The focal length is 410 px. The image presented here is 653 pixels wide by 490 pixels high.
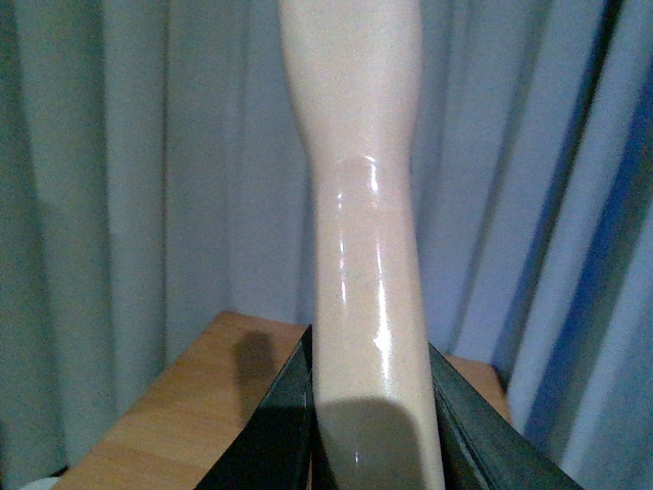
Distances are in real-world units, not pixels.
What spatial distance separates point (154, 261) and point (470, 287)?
502 millimetres

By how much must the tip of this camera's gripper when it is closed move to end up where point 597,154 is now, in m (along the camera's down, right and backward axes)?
(-0.134, 0.308, -0.370)

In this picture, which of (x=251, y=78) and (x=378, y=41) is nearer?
(x=378, y=41)

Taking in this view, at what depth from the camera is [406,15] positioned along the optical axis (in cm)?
10.2

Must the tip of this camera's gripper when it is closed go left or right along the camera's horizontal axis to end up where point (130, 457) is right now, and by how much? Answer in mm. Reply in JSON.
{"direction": "left", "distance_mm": 226}

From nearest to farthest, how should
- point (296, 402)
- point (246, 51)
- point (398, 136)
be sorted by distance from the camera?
point (296, 402), point (398, 136), point (246, 51)

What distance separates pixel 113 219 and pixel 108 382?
0.267 meters

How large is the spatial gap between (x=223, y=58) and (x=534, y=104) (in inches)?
16.86

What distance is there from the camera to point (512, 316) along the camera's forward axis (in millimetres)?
612

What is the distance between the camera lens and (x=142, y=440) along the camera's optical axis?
46.9 cm

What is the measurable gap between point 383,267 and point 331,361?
0.068 ft

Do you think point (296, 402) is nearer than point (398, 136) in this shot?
Yes

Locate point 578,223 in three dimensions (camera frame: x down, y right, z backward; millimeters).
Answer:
(-33, 309, -497)

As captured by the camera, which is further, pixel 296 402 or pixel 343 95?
pixel 343 95

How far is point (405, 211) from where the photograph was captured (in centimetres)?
8.9

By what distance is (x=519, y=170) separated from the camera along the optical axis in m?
0.536

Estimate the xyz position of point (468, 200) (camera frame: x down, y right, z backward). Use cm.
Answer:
(-7.2, 20.6, -59.0)

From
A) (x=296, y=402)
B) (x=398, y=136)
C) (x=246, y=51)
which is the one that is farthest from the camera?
(x=246, y=51)

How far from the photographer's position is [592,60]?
478 millimetres

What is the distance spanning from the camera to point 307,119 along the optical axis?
9.9cm

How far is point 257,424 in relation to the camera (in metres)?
0.067

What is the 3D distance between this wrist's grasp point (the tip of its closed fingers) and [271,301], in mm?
620

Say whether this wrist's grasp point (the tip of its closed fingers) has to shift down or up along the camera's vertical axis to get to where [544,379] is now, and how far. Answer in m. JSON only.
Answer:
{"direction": "down", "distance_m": 0.164}

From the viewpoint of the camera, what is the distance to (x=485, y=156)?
564 millimetres

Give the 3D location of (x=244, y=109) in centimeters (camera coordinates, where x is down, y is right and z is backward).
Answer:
(-20.9, -12.3, -60.4)

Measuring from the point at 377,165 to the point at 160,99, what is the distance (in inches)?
23.52

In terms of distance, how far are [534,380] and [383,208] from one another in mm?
586
